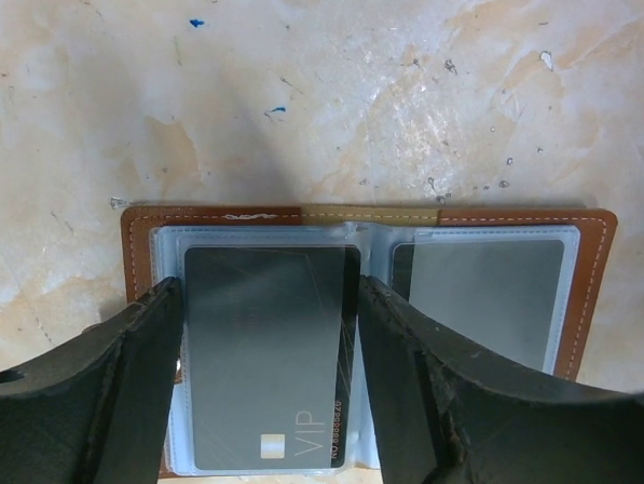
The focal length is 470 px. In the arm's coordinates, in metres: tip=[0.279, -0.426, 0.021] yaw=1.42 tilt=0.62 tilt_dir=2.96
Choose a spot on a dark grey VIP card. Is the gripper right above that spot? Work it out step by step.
Dark grey VIP card: pixel (270, 295)
Where the gripper would land: (269, 288)
Gap right in the image ~ 0.000 m
Gap up in the image ~ -0.001 m
Image right, in the arm's axes = (cos(yaw), sin(yaw)) = (cos(1.42), sin(1.42)) = (0.150, 0.989)
Image up, in the arm's axes = (-sin(yaw), cos(yaw)) = (-0.989, 0.150)
Move = gap right * image right + gap up * image up = 0.000 * (0.150, 0.989) + (-0.001) * (-0.989, 0.150) = (0.001, 0.000) m
New position = tip + move = (0.279, -0.426) + (0.001, 0.000) = (0.280, -0.426) m
Distance to move = sqrt(0.001**2 + 0.000**2) = 0.001 m
Lined up (within 0.02 m)? 0.001 < 0.02, so yes
